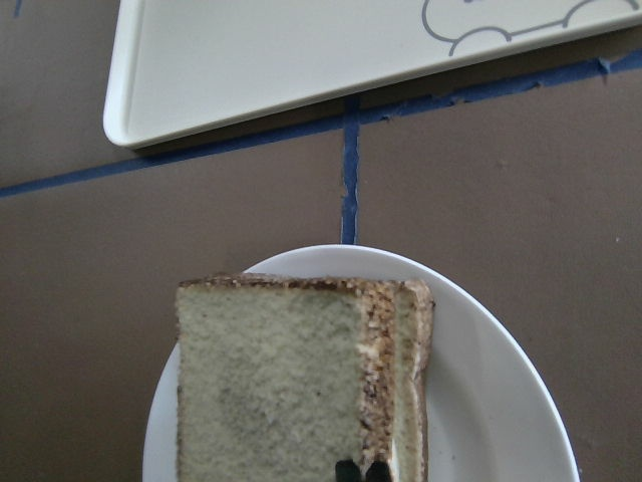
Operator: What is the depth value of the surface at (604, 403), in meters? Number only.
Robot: 0.184
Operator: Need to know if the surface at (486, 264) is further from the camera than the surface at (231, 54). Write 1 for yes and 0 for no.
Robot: 0
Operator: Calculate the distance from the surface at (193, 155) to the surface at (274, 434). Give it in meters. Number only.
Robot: 0.217
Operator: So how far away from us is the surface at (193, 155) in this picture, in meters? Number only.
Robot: 0.321
